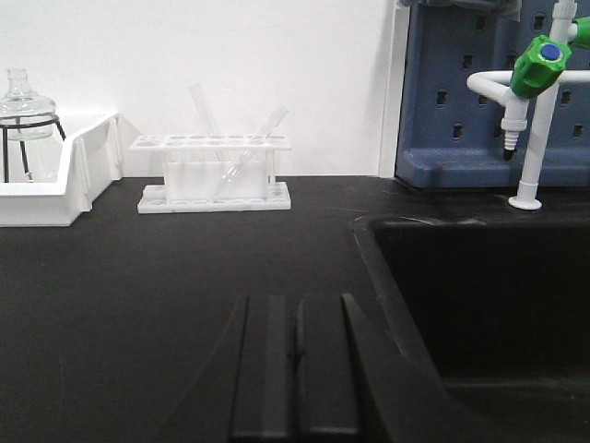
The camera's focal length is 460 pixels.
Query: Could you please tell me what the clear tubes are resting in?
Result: The clear tubes are resting in a white rack with holes along its top.
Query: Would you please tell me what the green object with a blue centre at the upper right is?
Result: It is the handle of a tap.
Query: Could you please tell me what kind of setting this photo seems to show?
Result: It looks like a laboratory bench with a dark worktop and a sink.
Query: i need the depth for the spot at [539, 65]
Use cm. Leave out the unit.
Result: 41.8
